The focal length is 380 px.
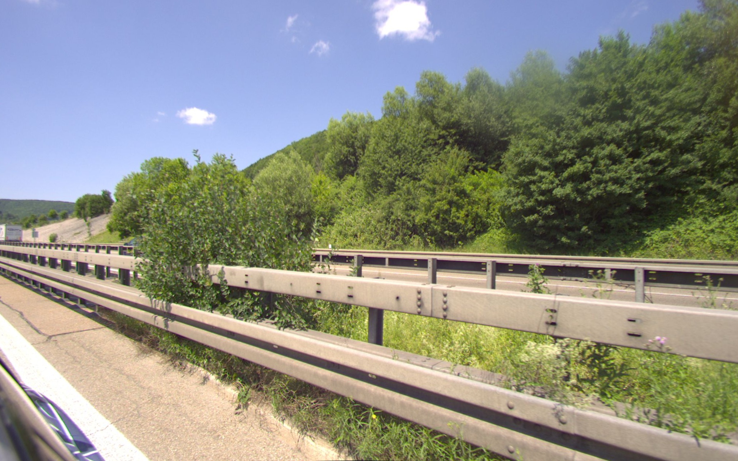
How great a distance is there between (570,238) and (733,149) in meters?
7.96

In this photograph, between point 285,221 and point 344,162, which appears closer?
point 285,221

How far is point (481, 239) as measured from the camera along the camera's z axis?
2549 cm

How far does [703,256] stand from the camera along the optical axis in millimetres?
17179

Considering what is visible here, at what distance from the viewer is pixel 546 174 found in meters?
20.1

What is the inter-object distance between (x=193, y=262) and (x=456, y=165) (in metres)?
24.1

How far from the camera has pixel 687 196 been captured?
777 inches

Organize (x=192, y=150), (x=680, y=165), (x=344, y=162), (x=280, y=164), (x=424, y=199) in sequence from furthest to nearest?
(x=344, y=162) > (x=280, y=164) > (x=424, y=199) > (x=680, y=165) > (x=192, y=150)

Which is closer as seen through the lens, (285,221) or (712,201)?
(285,221)

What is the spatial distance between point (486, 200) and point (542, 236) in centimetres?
442

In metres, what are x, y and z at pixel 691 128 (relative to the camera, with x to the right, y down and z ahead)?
(15.24, -4.56, 17.83)

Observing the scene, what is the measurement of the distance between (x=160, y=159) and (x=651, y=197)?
64036mm

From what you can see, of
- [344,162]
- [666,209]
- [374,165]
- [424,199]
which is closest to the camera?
[666,209]

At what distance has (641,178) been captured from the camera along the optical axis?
751 inches

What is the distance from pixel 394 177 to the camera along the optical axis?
103ft

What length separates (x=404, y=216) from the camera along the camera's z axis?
1122 inches

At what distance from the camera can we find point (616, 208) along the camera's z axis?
19368mm

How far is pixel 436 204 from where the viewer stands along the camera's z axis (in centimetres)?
2599

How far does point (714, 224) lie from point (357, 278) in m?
20.2

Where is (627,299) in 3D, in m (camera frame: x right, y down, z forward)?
(6.26, 1.61, 9.07)

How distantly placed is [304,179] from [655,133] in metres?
26.8

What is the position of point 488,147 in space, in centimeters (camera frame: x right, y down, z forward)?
(1103, -703, 3382)

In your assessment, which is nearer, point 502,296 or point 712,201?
point 502,296
